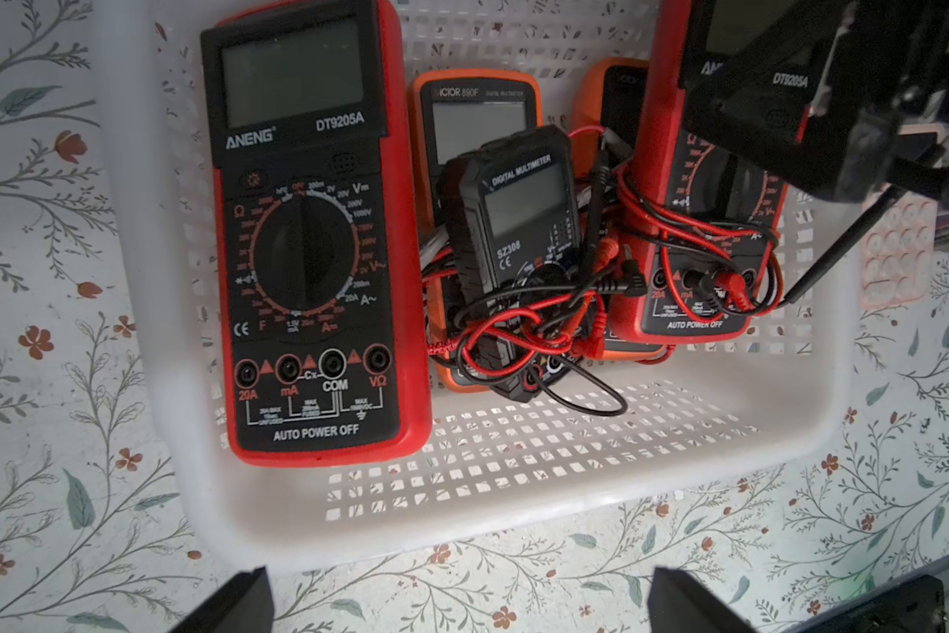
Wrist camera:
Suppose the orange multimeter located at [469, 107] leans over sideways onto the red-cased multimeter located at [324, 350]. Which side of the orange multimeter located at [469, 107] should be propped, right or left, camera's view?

left

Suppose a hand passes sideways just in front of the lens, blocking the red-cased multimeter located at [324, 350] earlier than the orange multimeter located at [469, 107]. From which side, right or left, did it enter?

left

